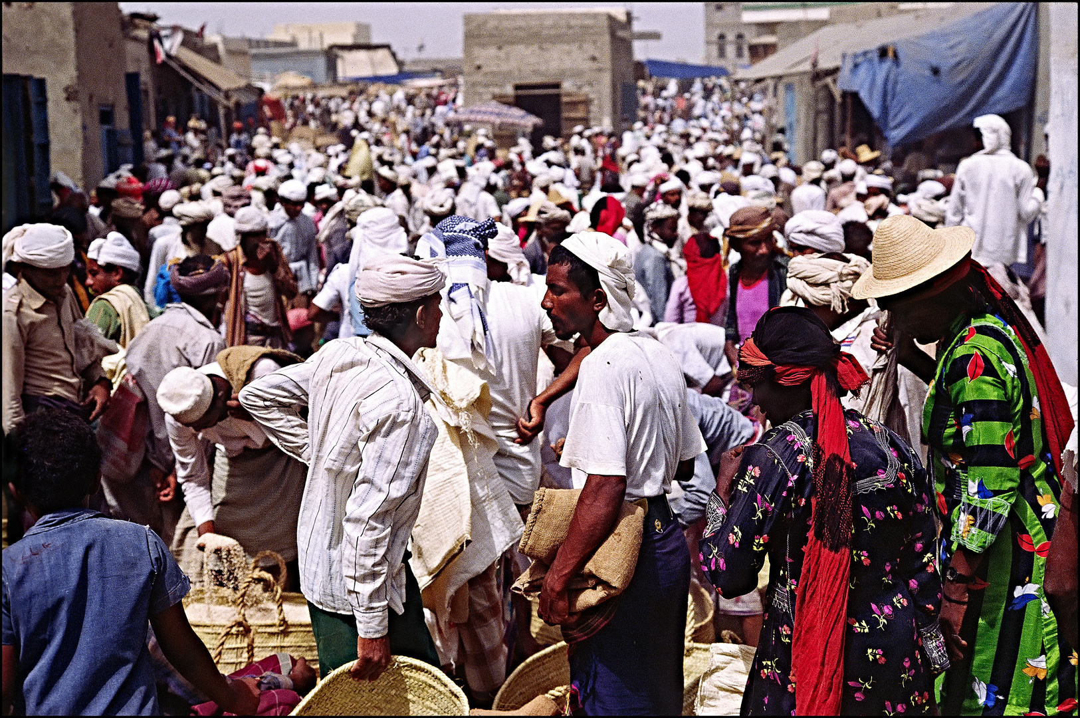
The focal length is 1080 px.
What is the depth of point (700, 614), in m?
4.055
